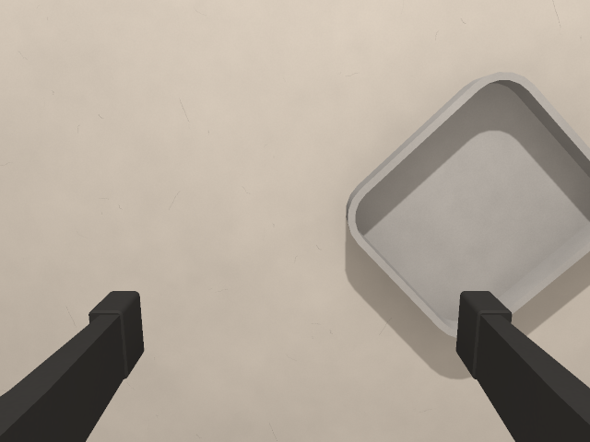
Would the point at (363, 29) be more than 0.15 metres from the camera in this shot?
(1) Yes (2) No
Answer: (1) Yes
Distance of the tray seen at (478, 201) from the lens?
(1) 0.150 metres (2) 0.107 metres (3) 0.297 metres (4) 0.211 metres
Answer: (3) 0.297 metres
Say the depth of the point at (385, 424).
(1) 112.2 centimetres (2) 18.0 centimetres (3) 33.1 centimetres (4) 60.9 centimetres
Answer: (3) 33.1 centimetres
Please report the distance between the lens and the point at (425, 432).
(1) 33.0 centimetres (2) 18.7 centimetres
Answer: (1) 33.0 centimetres
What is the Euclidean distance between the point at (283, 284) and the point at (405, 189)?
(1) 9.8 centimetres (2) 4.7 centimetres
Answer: (1) 9.8 centimetres
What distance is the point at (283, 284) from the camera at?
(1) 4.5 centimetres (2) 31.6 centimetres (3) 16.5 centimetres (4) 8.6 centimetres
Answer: (2) 31.6 centimetres
